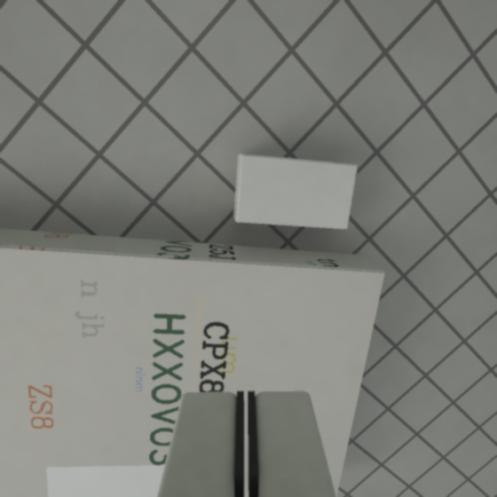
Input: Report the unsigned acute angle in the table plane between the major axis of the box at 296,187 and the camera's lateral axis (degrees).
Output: 5
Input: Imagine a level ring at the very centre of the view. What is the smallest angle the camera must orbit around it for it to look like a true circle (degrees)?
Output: 16
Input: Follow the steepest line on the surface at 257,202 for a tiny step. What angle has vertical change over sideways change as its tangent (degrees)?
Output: 0
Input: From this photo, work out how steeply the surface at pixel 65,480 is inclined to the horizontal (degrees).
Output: 0
